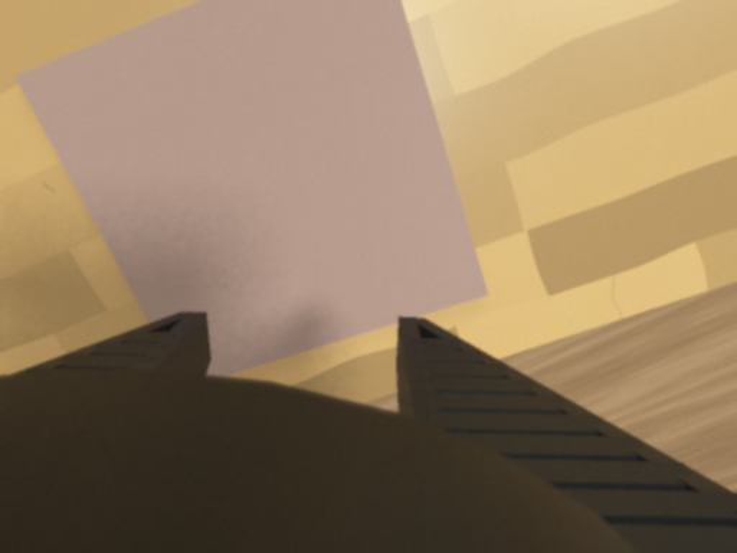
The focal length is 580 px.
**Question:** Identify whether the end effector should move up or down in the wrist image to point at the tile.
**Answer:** Up

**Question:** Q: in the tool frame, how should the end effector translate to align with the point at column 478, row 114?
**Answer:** Right by 4.4 centimeters, then up by 3.5 centimeters

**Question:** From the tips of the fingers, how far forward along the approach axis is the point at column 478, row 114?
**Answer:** 6.4 centimeters

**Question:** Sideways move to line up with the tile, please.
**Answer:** Left by 1.6 centimeters

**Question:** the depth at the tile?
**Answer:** 16.4 centimeters

